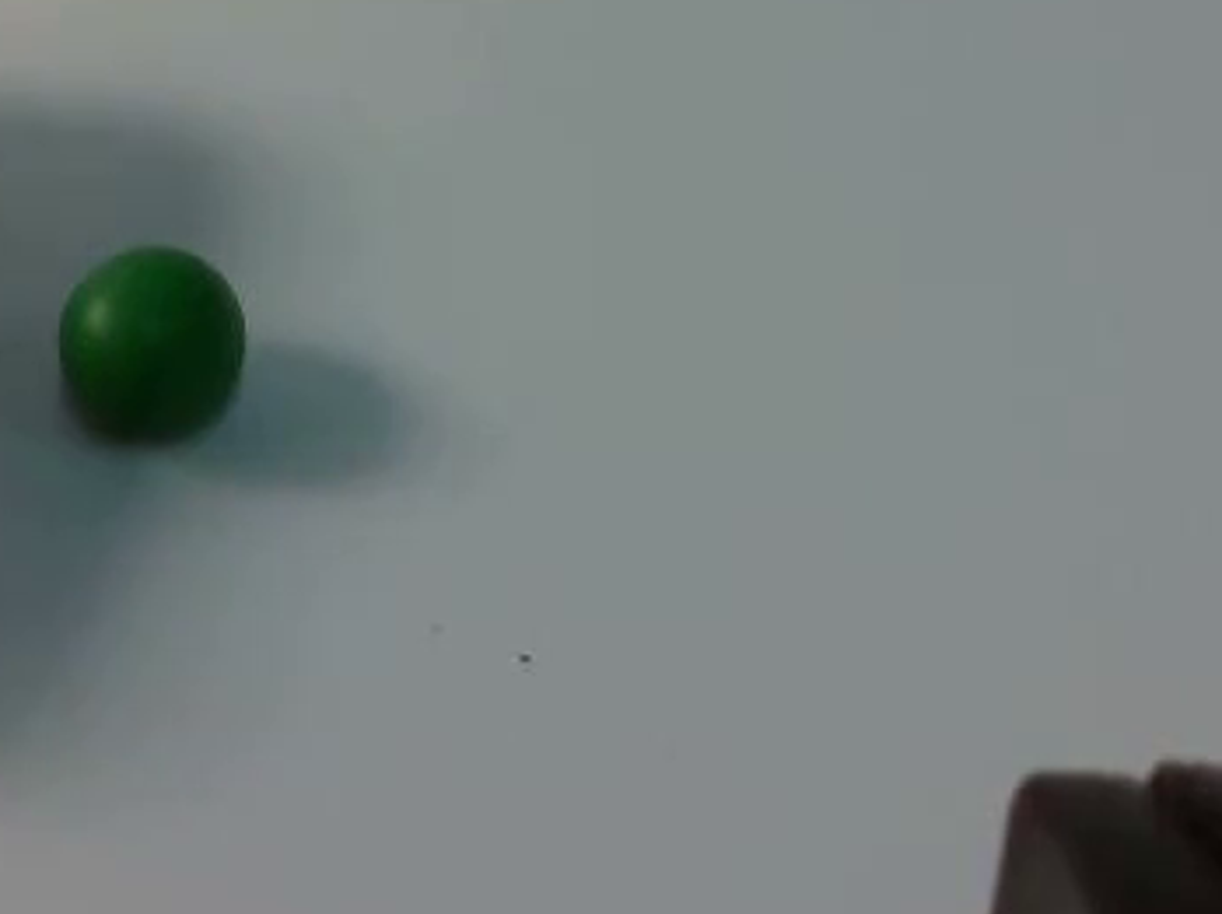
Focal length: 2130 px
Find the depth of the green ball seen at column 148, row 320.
0.487 meters

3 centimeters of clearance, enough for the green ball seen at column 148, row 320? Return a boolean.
false

